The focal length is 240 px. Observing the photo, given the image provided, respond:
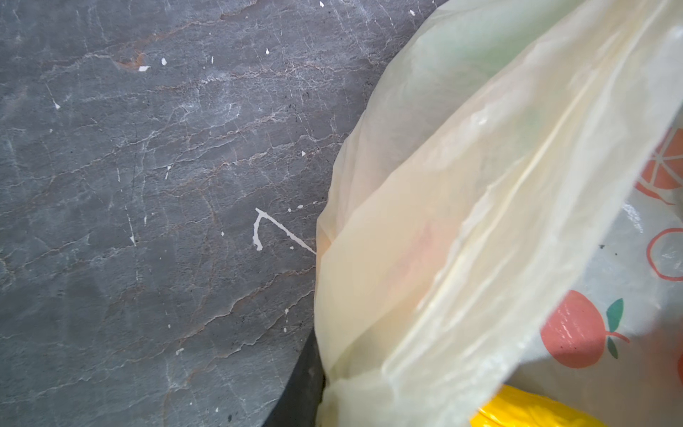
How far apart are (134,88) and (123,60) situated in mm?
25

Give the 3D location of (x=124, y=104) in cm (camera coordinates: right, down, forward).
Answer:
(-15.4, -6.7, 17.1)

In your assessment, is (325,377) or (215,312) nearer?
(325,377)

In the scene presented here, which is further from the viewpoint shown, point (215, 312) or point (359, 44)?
point (359, 44)

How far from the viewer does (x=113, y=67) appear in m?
0.18

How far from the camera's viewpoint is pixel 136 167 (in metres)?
0.16

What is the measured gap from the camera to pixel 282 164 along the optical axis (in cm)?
16.7

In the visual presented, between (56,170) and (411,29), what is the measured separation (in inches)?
10.74

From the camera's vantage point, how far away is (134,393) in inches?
5.33

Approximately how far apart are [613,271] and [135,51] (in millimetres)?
370

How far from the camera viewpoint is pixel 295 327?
0.15 metres

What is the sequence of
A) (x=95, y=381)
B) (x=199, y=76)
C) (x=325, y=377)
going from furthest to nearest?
(x=199, y=76) > (x=95, y=381) > (x=325, y=377)

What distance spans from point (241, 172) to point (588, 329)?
9.65 inches

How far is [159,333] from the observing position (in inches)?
5.60

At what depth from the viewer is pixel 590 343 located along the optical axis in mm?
150

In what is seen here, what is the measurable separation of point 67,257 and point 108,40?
0.15m

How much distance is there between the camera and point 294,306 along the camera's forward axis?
0.487ft

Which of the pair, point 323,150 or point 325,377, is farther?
point 323,150

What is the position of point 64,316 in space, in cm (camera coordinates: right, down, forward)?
(-16.3, 6.1, 14.2)

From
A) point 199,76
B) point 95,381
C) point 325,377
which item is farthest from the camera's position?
point 199,76

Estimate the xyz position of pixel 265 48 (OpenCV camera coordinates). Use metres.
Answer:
(-0.058, -0.114, 0.185)

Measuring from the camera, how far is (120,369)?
0.14 metres
